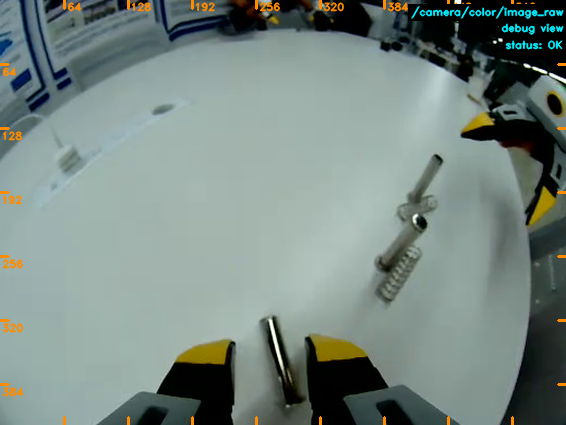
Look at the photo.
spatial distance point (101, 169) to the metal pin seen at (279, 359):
288 mm
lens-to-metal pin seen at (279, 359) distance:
116 mm
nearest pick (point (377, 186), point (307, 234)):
point (307, 234)
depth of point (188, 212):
187 mm
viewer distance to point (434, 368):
115 mm
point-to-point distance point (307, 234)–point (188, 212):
103 mm
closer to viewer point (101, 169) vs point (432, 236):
point (432, 236)
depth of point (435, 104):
431 mm
